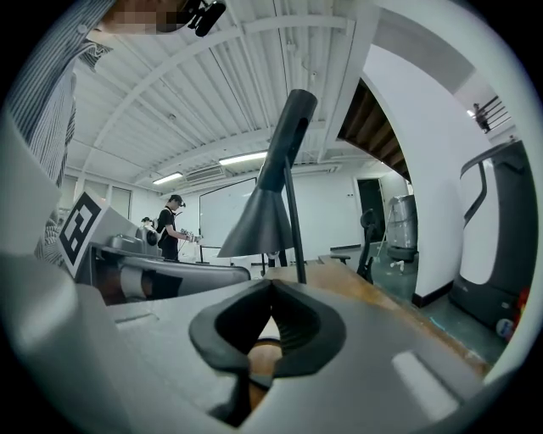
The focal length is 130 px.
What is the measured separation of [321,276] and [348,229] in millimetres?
3034

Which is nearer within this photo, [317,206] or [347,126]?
[347,126]

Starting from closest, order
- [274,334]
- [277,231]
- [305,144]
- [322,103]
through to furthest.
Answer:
[277,231] → [274,334] → [322,103] → [305,144]

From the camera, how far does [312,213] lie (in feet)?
11.173

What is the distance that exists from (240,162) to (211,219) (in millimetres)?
2061

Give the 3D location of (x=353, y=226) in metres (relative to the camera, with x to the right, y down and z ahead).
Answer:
(2.215, 0.282, 3.191)

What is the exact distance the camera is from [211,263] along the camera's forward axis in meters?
3.014

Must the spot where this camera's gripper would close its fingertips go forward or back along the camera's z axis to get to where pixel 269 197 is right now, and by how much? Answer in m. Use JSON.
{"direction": "forward", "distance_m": 0.078}

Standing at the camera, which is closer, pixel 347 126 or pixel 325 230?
pixel 347 126

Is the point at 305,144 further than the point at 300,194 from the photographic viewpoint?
No

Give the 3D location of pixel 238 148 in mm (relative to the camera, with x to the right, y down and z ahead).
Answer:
(-761, -1517, 2619)

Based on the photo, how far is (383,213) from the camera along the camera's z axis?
3.050 meters

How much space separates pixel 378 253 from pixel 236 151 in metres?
3.638

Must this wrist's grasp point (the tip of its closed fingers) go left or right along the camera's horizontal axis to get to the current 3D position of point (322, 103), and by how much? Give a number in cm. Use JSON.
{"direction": "right", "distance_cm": 78.3}

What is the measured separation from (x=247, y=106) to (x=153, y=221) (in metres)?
2.196

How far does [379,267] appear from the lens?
1614 mm

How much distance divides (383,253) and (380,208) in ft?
5.276

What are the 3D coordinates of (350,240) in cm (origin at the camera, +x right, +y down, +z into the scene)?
(213.6, 65.4, 317.5)

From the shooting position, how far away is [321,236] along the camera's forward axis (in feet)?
10.899

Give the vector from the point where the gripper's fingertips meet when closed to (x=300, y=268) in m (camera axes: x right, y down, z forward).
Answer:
(0.043, 0.013, 0.049)

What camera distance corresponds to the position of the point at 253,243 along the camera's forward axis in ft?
0.518

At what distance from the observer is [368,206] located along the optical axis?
3149mm

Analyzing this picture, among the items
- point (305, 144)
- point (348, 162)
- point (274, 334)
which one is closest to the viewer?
point (274, 334)

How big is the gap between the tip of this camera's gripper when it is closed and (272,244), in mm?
57

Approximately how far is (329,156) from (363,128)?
1.180 meters

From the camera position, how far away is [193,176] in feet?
10.288

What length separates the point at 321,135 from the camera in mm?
2280
